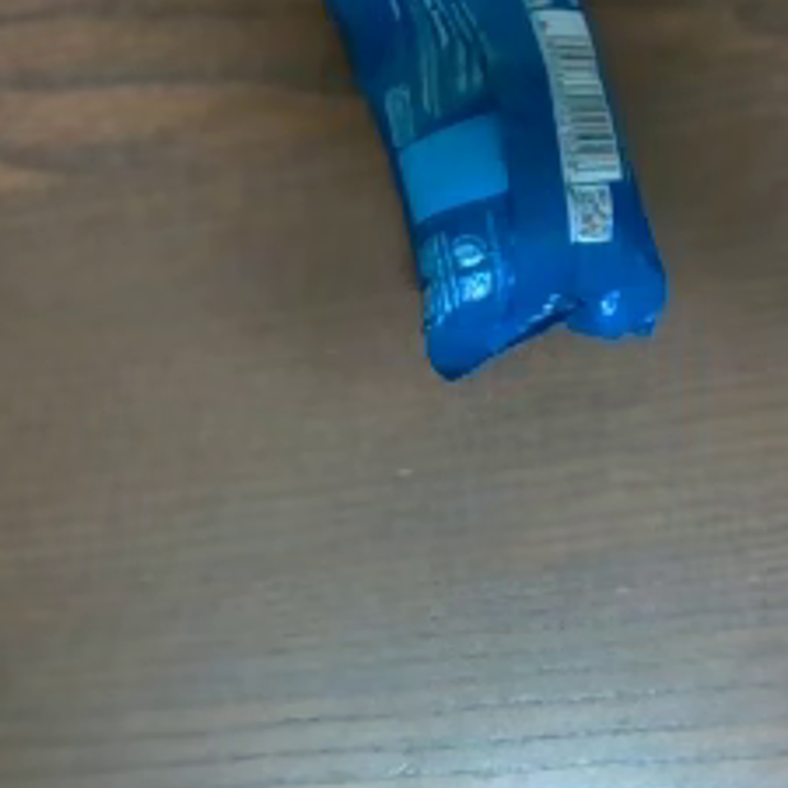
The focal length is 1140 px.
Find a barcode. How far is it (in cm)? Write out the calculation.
Pixel: (565, 43)
Endpoints: (562, 10), (596, 182)
Span in the image = √((596 - 562)² + (182 - 10)²) = 175 px
Physical span ≈ 3.6 cm
Distance from the camera = focal length · physical span / span in the image = 1140 · 3.6 / 175 = 23.5 cm
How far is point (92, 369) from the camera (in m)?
0.27
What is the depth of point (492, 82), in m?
0.23
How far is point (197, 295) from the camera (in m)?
0.27
